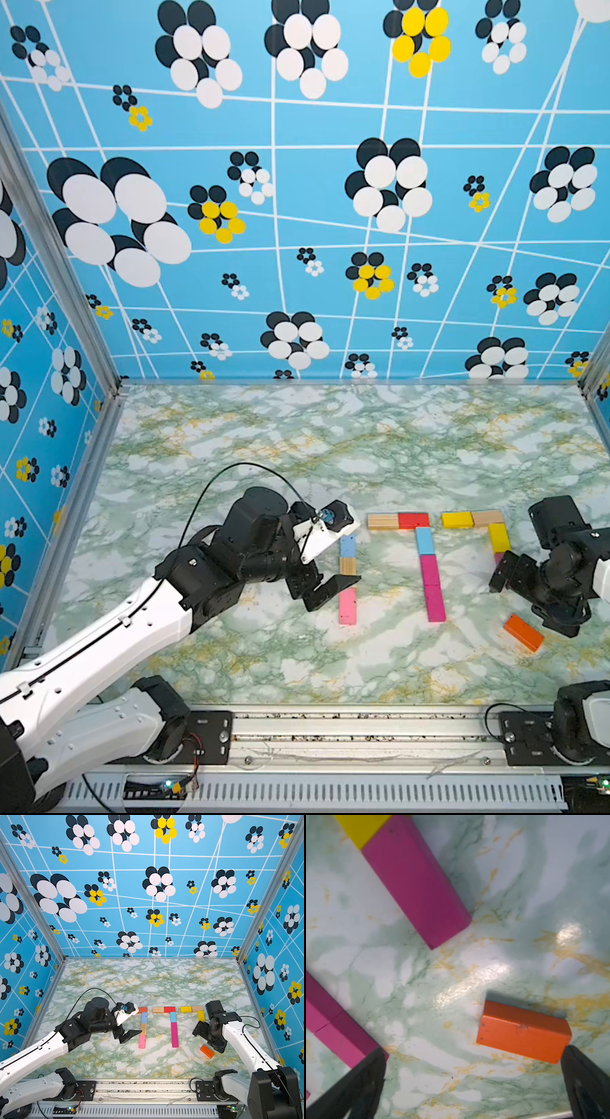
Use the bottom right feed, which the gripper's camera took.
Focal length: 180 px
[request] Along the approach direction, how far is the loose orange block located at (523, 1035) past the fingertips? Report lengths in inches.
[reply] 1.0 in
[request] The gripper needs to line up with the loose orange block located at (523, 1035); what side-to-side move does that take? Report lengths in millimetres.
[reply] right 36 mm
